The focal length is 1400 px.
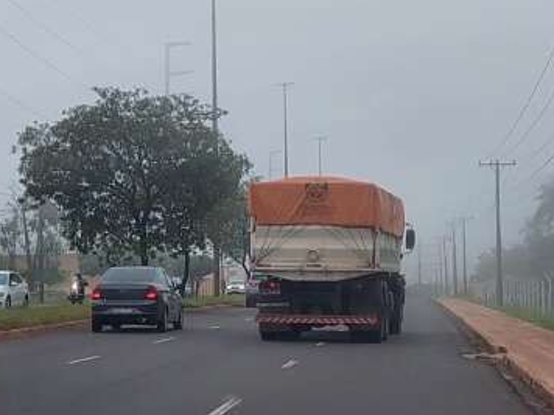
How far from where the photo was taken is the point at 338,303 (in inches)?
1171

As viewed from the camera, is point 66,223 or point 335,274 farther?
point 66,223

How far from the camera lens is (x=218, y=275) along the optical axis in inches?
2634

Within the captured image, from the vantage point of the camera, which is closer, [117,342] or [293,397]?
[293,397]

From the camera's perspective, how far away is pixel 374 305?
29959 millimetres

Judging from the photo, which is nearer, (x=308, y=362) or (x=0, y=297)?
(x=308, y=362)

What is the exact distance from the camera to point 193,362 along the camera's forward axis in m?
22.6

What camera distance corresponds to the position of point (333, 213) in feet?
97.0

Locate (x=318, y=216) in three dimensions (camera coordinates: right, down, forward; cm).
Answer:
(87, 20, 2957)

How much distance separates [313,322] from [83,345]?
5324mm

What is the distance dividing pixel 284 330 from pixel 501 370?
8165 millimetres

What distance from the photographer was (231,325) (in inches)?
1513

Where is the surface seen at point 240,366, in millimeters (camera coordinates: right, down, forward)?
(-582, 2522, 22227)

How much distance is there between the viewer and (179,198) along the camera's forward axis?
49856 mm

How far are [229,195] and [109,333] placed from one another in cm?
1862

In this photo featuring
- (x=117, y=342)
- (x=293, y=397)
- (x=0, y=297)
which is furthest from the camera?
(x=0, y=297)

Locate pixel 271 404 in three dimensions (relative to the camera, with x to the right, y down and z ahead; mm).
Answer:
(-64, 2272, 16102)

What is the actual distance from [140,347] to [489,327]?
14004 millimetres

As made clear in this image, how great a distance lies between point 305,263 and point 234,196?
22.9 metres

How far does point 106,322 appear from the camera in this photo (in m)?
32.8

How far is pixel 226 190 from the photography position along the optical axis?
5034 centimetres

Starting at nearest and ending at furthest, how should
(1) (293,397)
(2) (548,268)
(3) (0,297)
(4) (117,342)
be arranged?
(1) (293,397)
(4) (117,342)
(3) (0,297)
(2) (548,268)

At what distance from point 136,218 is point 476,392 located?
108 feet
